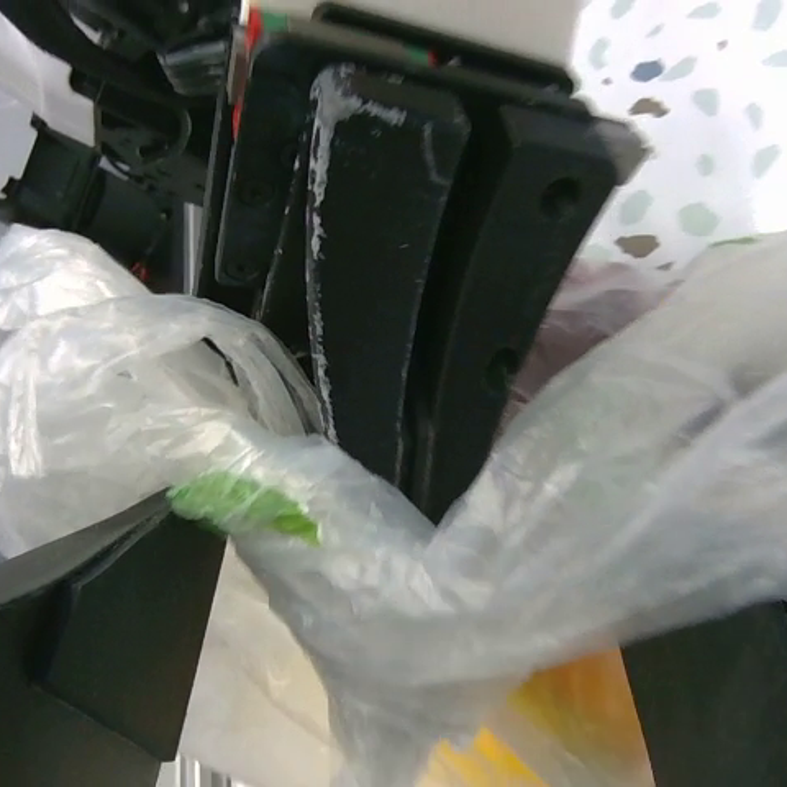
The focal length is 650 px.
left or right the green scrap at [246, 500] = left
